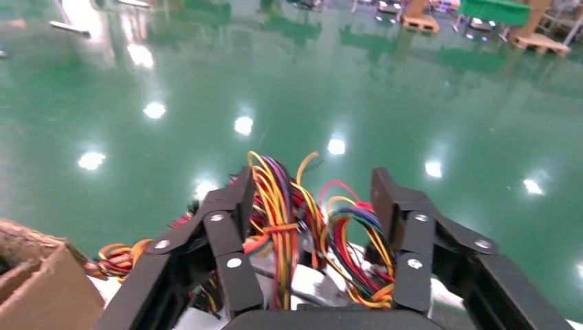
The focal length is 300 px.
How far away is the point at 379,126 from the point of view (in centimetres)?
238.0

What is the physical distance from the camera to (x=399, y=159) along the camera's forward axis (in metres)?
2.077

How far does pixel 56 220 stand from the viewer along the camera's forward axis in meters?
1.412

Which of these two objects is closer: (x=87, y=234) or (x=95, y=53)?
(x=87, y=234)

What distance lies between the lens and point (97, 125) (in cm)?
202.3

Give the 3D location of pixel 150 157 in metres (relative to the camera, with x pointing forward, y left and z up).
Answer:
(1.832, 0.875, 0.065)

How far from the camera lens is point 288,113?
2415mm

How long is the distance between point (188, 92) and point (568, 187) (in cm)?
286.8

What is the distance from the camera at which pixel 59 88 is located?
234.7 cm

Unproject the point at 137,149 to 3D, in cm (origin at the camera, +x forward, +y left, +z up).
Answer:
(187.2, 97.7, 11.8)

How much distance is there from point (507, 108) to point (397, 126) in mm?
1260

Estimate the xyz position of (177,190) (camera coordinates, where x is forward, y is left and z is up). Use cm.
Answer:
(163.8, 63.8, -12.3)

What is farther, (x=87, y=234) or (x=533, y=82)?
(x=533, y=82)

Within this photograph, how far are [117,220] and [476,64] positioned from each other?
4052 millimetres

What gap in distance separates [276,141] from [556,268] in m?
1.694

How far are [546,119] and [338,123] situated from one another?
1.964m

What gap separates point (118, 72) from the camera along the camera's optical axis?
2.657 metres

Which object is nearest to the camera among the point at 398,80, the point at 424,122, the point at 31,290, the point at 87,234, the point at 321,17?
the point at 31,290

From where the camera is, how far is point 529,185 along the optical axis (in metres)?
1.955

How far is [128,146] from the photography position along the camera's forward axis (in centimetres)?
188.7

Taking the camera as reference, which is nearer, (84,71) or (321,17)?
(84,71)

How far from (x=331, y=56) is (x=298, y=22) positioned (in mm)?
1314

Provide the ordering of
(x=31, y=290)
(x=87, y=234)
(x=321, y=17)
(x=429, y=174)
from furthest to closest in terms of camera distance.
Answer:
(x=321, y=17)
(x=429, y=174)
(x=87, y=234)
(x=31, y=290)
